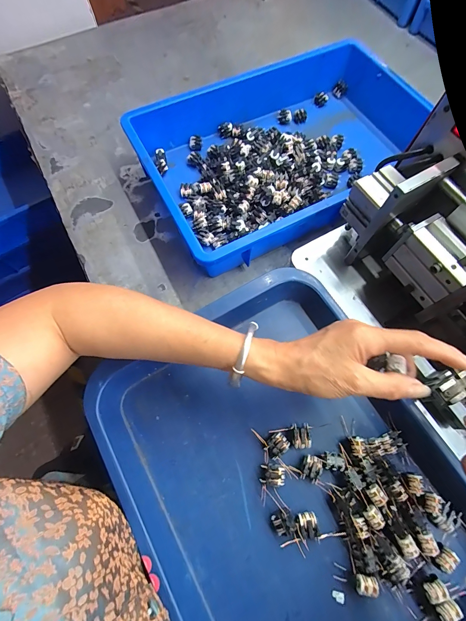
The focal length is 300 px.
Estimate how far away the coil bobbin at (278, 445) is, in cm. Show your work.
Endpoints: (278, 431), (278, 457)
Physical size ≈ 2.7 cm
Apparent size = 457 − 431 = 26 px
Depth = focal length × physical size ÷ apparent size = 300 × 2.7 ÷ 26 = 31.2 cm
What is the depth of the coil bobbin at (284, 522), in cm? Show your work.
Endpoints: (281, 508), (281, 537)
Physical size ≈ 2.7 cm
Apparent size = 537 − 508 = 29 px
Depth = focal length × physical size ÷ apparent size = 300 × 2.7 ÷ 29 = 27.9 cm
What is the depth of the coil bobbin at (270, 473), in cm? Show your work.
Endpoints: (259, 475), (285, 475)
Physical size ≈ 2.7 cm
Apparent size = 285 − 259 = 26 px
Depth = focal length × physical size ÷ apparent size = 300 × 2.7 ÷ 26 = 31.2 cm
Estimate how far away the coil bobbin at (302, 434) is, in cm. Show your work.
Endpoints: (301, 424), (301, 449)
Physical size ≈ 2.7 cm
Apparent size = 449 − 424 = 25 px
Depth = focal length × physical size ÷ apparent size = 300 × 2.7 ÷ 25 = 32.4 cm
